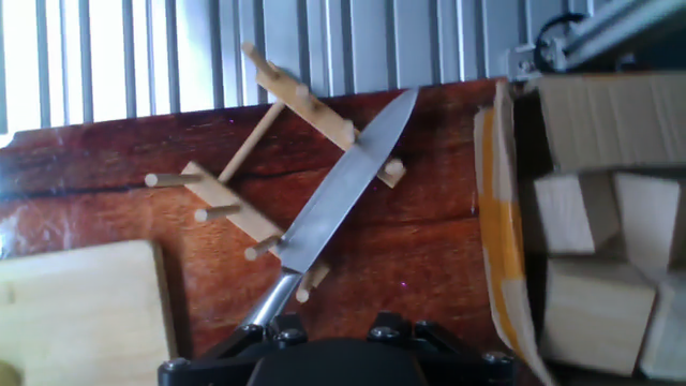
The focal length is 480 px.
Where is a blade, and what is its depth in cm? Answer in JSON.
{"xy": [341, 188], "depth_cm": 41.5}
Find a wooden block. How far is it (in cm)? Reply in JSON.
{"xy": [601, 294], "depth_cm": 30.4}
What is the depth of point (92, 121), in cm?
44.6
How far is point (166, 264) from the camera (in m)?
0.444
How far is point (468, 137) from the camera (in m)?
0.442
